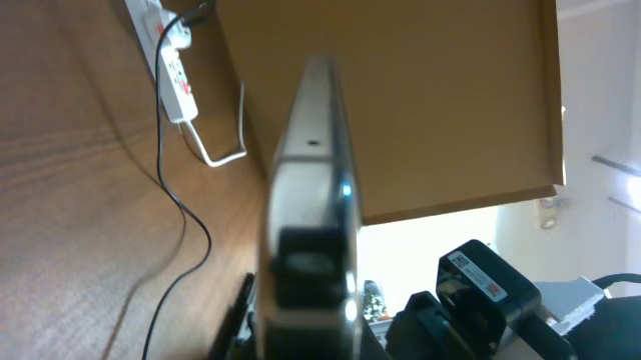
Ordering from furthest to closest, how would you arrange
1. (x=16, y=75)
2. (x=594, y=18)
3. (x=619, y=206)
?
1. (x=619, y=206)
2. (x=594, y=18)
3. (x=16, y=75)

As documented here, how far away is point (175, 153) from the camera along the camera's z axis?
490 millimetres

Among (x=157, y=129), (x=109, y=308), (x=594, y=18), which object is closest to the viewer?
(x=109, y=308)

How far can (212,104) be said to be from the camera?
67.0 centimetres

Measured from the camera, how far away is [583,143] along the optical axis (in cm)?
227.1

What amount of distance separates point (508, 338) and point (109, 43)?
0.49 metres

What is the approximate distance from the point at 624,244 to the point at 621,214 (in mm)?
253

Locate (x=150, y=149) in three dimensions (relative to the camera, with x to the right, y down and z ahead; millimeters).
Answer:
(-227, -42, 431)

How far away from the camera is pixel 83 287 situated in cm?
28.9

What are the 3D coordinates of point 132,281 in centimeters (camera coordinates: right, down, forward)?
(-20.3, 10.9, 34.7)

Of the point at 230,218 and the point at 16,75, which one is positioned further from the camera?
the point at 230,218

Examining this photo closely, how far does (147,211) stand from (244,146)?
0.43 metres

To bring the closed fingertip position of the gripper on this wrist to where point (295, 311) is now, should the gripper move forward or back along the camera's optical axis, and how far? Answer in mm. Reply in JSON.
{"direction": "back", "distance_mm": 37}

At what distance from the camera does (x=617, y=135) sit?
87.61 inches

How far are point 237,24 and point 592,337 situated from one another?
89.8 centimetres

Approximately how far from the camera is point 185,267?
0.45 metres

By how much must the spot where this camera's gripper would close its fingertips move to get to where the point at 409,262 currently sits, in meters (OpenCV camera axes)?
(0.726, 0.642, 2.588)

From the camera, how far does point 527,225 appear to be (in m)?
2.50

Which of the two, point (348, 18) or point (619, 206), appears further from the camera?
point (619, 206)

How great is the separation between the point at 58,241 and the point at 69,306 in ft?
0.18

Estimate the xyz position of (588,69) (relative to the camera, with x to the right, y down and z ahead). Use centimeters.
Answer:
(176.2, -73.6, 212.2)

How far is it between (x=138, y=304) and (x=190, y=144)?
0.28 m

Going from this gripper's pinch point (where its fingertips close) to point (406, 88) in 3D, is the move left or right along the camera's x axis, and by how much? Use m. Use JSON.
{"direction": "right", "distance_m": 0.217}

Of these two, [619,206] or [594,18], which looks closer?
[594,18]

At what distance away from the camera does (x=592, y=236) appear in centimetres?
246.0

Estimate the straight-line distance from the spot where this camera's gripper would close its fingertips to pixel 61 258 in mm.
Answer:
286

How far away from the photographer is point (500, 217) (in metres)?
2.50
